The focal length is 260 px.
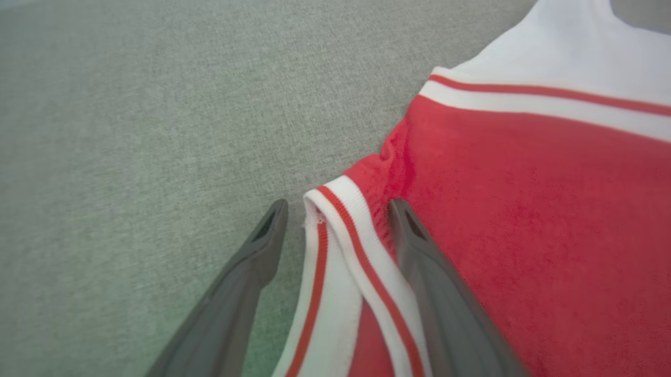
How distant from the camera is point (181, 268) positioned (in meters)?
0.096

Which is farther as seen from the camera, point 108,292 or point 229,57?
point 229,57

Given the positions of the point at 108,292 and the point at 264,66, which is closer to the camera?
the point at 108,292

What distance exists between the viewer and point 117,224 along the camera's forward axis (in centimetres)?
9.9

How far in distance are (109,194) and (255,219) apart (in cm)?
6.4

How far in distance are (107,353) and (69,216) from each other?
0.190ft

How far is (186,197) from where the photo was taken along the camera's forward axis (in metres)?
0.104

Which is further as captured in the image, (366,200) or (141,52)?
(141,52)

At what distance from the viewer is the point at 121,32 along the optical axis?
0.136 m

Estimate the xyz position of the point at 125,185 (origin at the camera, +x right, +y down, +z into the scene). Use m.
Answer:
(-0.090, -0.006, 0.104)

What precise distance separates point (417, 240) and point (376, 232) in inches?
0.87

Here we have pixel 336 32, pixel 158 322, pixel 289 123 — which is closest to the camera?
pixel 158 322

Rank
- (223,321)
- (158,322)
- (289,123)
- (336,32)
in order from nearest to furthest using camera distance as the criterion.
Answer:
(223,321), (158,322), (289,123), (336,32)

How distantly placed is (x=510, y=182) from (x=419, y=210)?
4.1 cm

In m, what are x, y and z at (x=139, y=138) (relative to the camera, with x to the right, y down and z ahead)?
(-0.090, -0.028, 0.112)

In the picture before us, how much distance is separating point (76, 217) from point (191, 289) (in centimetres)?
6.0

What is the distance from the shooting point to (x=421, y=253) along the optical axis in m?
0.079

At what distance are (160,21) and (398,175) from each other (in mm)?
163

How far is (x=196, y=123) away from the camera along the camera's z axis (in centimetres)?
11.6

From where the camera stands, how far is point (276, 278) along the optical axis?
98 mm

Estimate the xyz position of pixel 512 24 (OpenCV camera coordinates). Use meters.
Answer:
(0.115, -0.114, 0.156)

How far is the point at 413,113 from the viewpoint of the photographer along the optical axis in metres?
0.122

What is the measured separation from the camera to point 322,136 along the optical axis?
0.118 metres
